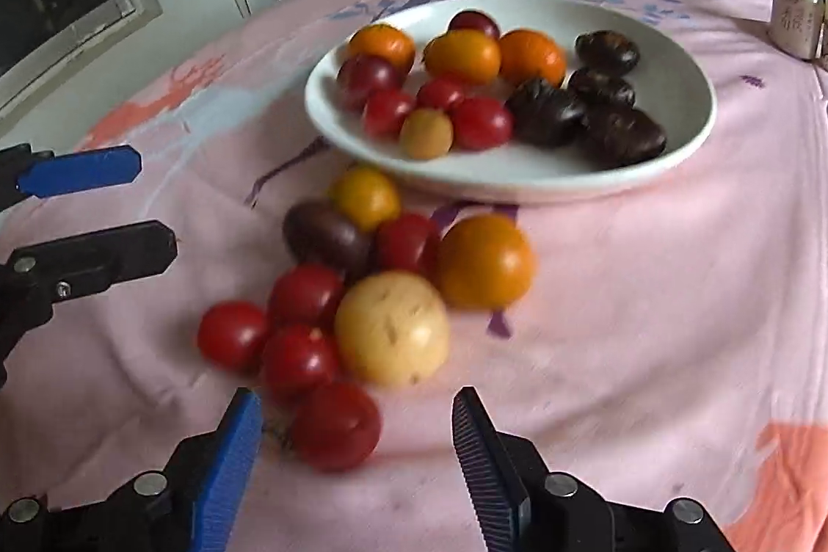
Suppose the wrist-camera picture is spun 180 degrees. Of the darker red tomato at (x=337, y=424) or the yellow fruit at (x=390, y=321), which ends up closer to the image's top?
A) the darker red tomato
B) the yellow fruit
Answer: A
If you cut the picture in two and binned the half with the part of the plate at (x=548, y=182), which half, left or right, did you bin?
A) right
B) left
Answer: A
